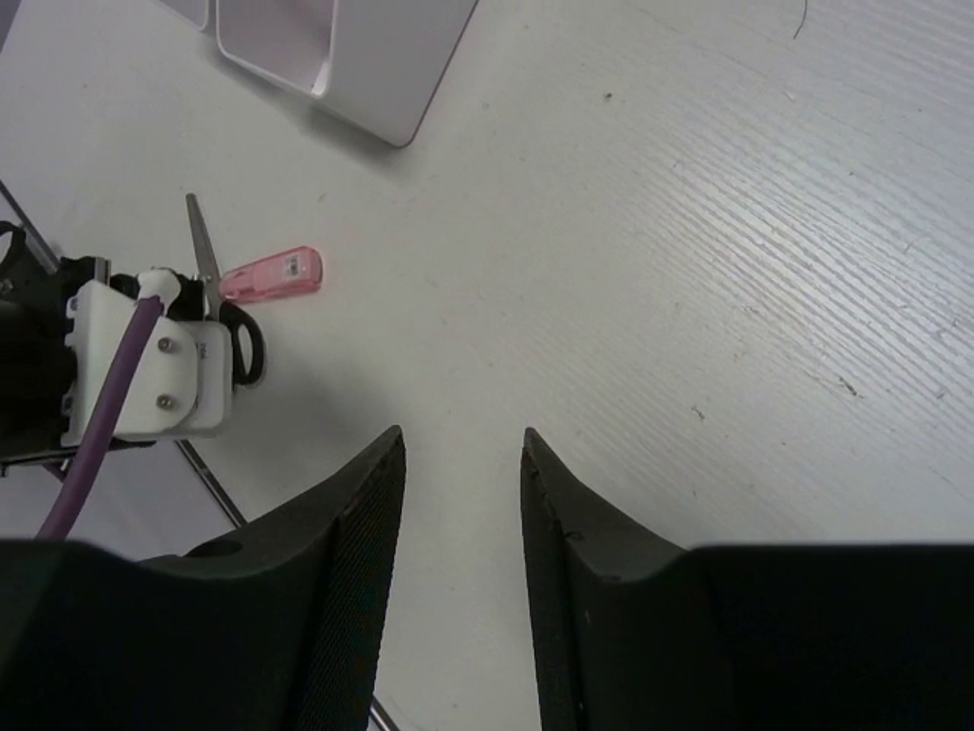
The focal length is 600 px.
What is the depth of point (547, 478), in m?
0.111
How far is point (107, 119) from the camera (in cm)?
49.4
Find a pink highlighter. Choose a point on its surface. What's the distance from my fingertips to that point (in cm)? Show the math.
Where the fingertips would meet: at (462, 441), depth: about 14.9 cm
Pink highlighter: at (292, 273), depth: about 37.1 cm
Forward = object depth - fingertip depth = 37.1 - 14.9 = 22.2 cm
Right of the fingertips: about -11.5 cm
Down from the fingertips: about -8.0 cm
Distance = sqrt(forward^2 + right^2 + down^2) = sqrt(22.2^2 + (-11.5)^2 + (-8.0)^2) = 26.3 cm
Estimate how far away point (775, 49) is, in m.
0.263
